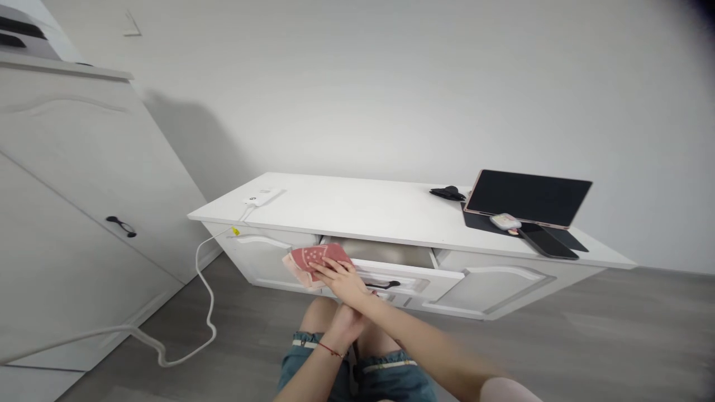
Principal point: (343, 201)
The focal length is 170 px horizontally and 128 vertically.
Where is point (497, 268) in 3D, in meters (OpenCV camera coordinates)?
(0.468, 0.271, 0.527)

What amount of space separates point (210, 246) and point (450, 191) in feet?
4.525

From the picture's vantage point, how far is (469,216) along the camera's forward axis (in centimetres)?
57.2

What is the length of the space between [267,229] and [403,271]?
1.443ft

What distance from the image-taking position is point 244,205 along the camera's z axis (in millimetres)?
579

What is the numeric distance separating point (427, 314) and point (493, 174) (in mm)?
931

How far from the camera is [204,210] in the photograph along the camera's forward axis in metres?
0.574

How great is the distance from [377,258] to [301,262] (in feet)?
1.107

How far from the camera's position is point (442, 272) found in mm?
408

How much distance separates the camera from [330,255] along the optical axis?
1.416 feet

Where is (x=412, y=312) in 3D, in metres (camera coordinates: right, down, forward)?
(0.346, 0.733, 0.864)

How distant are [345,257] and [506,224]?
48.9cm

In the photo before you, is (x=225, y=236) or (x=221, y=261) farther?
(x=221, y=261)

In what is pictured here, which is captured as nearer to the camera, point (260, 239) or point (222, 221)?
point (222, 221)

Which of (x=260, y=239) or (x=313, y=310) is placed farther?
(x=260, y=239)

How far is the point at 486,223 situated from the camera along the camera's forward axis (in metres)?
0.536

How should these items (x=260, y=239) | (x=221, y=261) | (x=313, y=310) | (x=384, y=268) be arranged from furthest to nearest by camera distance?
(x=221, y=261)
(x=260, y=239)
(x=313, y=310)
(x=384, y=268)

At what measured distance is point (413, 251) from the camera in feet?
1.917

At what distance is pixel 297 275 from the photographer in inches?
17.68

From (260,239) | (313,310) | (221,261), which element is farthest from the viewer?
(221,261)

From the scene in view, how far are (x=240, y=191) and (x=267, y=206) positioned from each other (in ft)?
0.565

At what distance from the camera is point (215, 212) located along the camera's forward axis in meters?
0.557

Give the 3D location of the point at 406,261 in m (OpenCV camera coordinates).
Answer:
(0.225, 0.281, 0.613)
